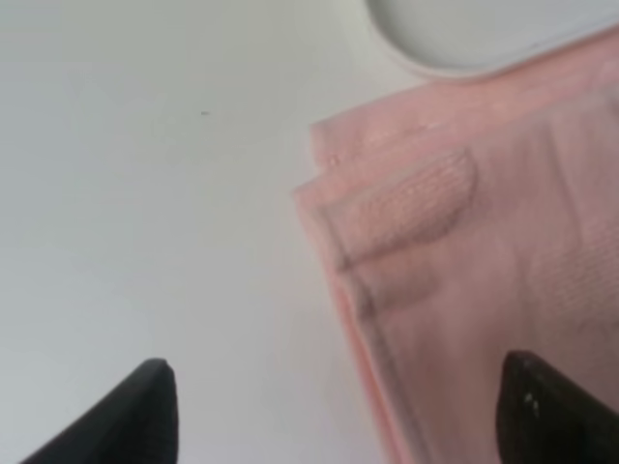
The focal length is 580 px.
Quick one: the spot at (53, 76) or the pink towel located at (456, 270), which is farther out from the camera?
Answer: spot at (53, 76)
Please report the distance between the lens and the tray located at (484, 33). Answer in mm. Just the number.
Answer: 180
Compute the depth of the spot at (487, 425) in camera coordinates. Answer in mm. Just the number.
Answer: 160
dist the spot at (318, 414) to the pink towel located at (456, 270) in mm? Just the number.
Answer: 56
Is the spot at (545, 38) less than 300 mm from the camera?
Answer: Yes
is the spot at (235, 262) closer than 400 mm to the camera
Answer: Yes
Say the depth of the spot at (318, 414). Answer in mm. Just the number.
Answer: 165
